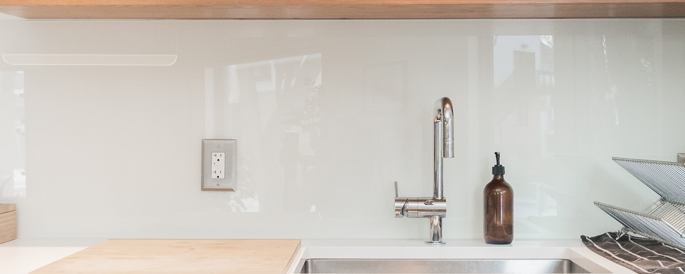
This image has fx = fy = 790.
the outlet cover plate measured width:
0.08 meters
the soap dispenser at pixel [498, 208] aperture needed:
0.07 meters
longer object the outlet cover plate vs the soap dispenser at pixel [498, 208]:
the soap dispenser
